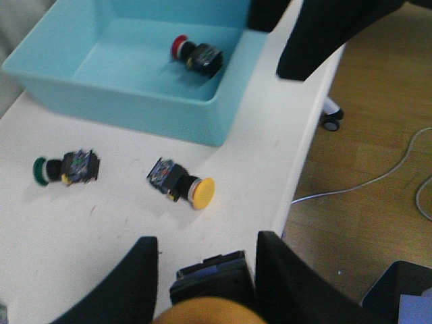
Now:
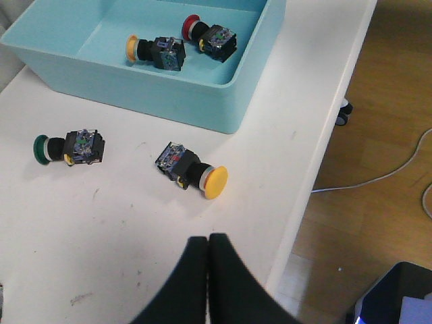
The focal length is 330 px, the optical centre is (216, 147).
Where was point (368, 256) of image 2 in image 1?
[365, 258]
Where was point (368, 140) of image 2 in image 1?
[360, 143]
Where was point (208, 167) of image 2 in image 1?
[196, 179]
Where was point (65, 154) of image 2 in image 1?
[63, 175]
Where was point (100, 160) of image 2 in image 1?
[95, 179]
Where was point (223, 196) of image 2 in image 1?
[212, 206]
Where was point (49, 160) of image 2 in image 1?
[48, 182]
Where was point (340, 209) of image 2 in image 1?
[336, 213]
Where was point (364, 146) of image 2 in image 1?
[357, 149]
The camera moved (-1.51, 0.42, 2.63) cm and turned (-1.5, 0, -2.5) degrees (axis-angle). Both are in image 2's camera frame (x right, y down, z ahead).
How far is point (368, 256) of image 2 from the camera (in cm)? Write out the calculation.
Match in image 1: (365, 258)
Lens distortion: small
With the camera's turn undone = (365, 258) rotated by (1.5, 0, 2.5) degrees = (359, 255)
Parallax in x = 359 - 368 = -9 px, too small to triangulate
Estimated depth ≈ 105.1 cm
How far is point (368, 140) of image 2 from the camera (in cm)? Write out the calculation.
Match in image 1: (360, 143)
Lens distortion: small
With the camera's turn undone = (360, 143) rotated by (1.5, 0, 2.5) degrees = (360, 141)
Parallax in x = 360 - 368 = -8 px, too small to triangulate
Estimated depth ≈ 125.0 cm
